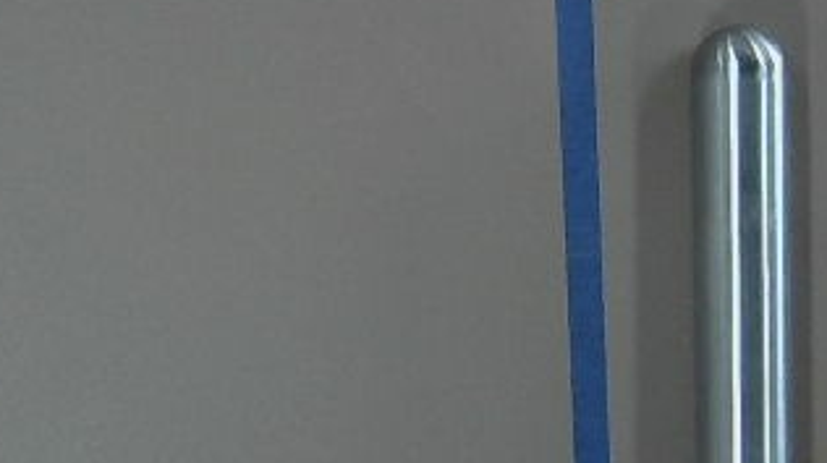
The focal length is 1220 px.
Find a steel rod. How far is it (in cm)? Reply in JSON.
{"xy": [744, 349], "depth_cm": 32.6}
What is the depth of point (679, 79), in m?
0.33
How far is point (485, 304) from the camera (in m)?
0.33
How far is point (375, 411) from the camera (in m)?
0.33
